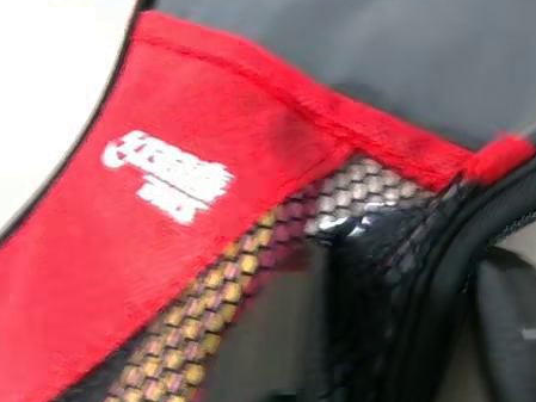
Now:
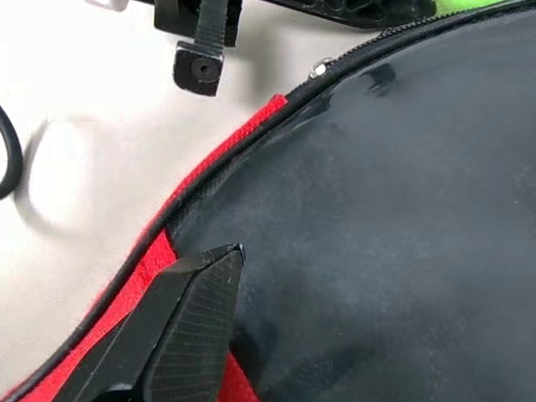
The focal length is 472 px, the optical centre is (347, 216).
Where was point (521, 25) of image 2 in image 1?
out of view
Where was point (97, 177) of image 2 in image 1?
out of view
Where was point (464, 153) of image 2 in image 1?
out of view
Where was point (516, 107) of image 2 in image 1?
out of view
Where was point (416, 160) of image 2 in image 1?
out of view
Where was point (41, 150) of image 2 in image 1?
out of view
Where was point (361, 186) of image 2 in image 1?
out of view
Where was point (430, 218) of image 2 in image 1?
out of view
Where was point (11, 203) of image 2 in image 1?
out of view
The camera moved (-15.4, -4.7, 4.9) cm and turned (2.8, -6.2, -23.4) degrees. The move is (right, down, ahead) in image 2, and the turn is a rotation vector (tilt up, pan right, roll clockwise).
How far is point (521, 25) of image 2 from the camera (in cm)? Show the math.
Same point in image 1: out of view, so can't triangulate
Depth by eye ≈ 13.2 cm
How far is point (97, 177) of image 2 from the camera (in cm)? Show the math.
Same point in image 1: out of view, so can't triangulate
Depth by eye ≈ 17.0 cm
